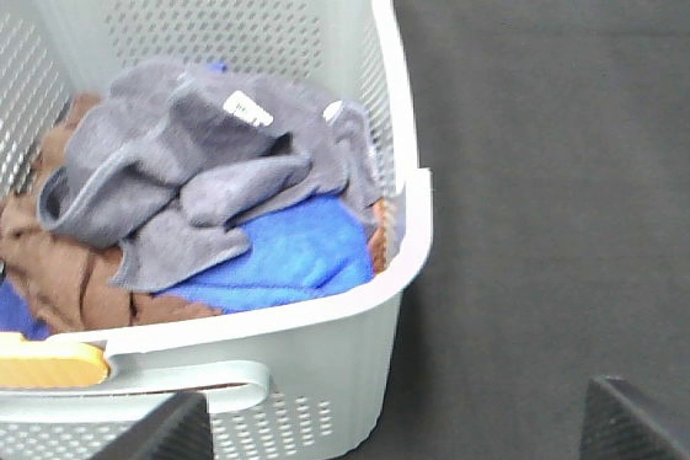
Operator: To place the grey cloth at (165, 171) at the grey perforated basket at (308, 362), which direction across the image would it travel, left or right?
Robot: Right.
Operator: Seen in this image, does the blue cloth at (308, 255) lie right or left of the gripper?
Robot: Left.
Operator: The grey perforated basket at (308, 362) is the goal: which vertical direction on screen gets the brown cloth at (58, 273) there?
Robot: Down.
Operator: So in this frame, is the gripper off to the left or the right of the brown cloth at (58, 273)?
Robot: Right.
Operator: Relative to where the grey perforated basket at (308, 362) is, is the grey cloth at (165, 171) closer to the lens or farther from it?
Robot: Farther.
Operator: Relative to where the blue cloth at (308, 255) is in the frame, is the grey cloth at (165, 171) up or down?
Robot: Up.
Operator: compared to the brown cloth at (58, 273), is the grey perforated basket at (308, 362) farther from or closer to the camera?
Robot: Closer.
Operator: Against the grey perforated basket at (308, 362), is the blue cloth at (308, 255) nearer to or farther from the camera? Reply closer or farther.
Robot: Farther.
